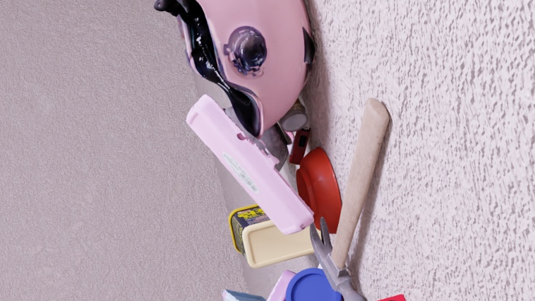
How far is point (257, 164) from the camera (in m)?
0.794
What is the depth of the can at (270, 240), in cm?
97.8
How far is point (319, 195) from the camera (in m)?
0.858
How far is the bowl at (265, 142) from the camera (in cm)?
107.0
